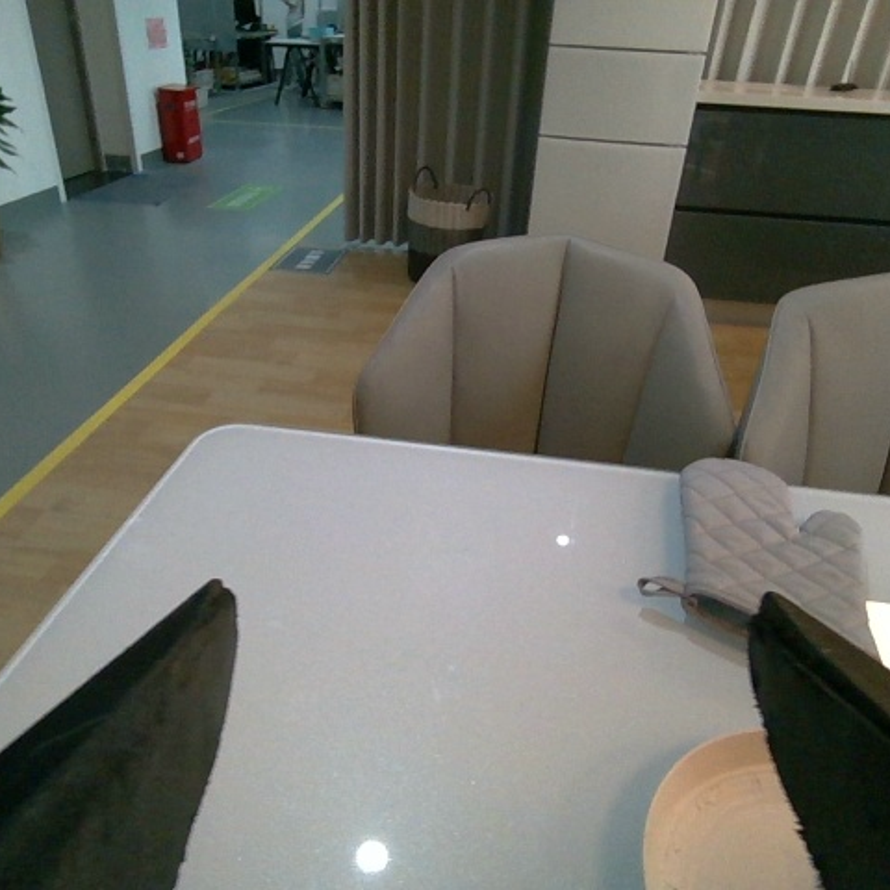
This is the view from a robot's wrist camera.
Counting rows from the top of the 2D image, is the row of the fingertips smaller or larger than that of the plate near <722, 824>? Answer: smaller
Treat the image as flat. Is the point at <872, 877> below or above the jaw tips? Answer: below
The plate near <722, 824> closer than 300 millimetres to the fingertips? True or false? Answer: false
